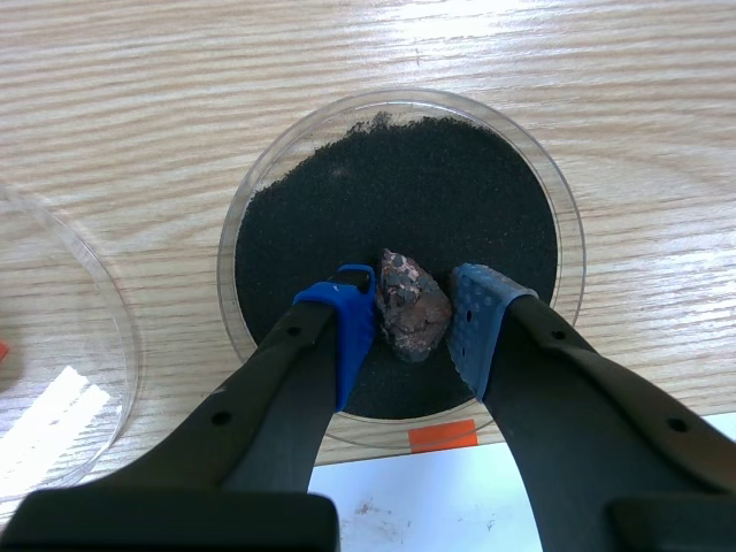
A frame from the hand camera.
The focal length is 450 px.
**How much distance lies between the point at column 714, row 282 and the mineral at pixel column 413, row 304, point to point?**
8.8cm

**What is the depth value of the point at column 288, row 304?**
12.3cm

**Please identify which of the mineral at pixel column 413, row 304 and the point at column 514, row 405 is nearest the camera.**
The point at column 514, row 405

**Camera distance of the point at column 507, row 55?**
11.3cm

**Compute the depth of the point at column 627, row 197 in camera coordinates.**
12.3cm

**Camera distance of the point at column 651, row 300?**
13.0cm

